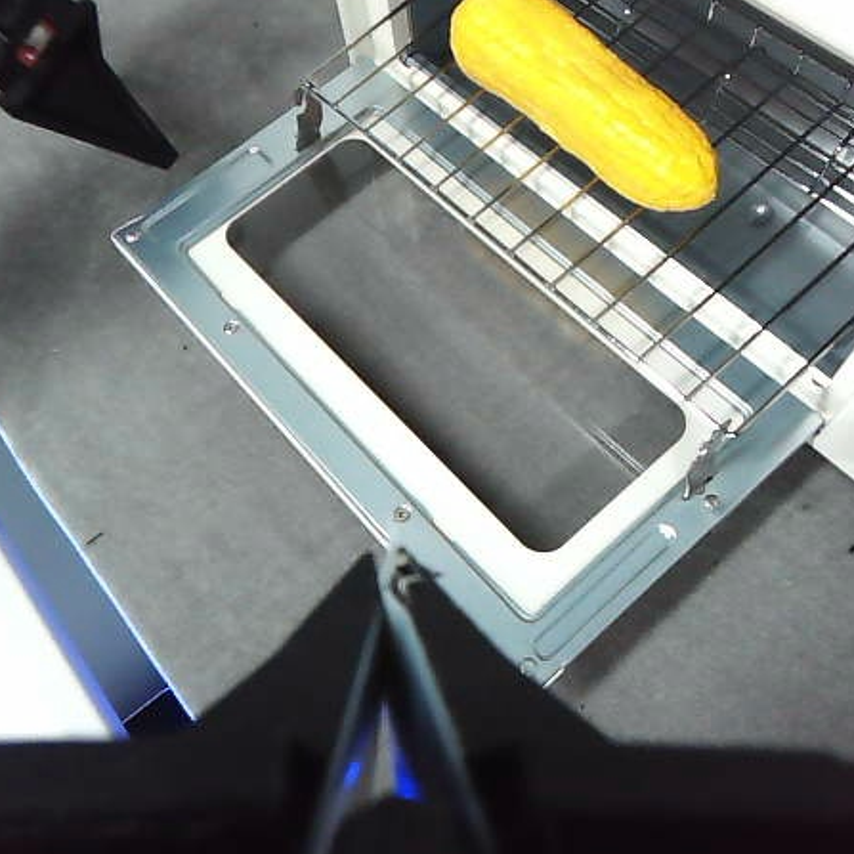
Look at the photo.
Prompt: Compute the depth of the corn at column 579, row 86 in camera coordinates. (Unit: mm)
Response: 330

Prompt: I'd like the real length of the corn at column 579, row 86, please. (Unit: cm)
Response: 13.0

